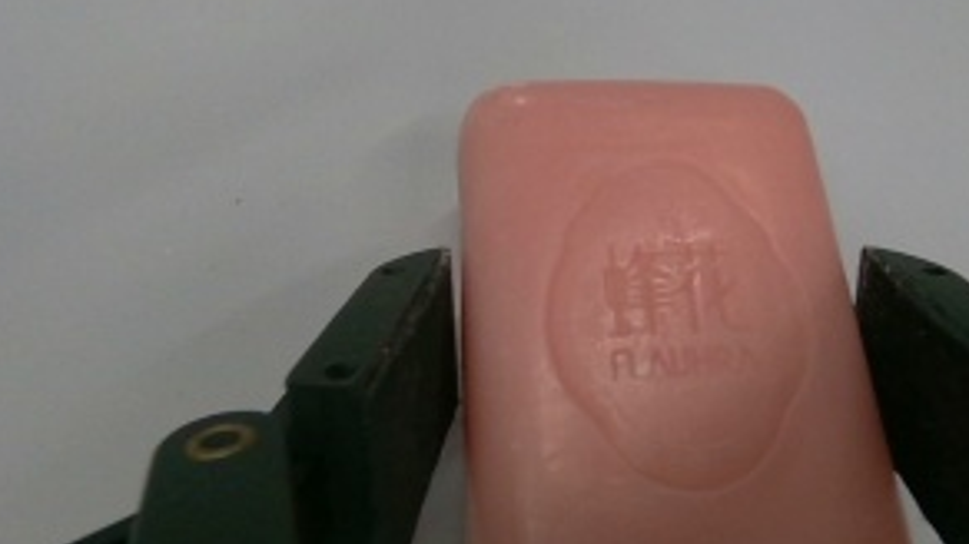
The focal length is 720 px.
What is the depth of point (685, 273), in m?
0.080
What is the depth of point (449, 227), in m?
0.123
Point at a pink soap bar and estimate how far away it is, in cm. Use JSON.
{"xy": [688, 522], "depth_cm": 7.1}
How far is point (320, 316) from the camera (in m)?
0.115
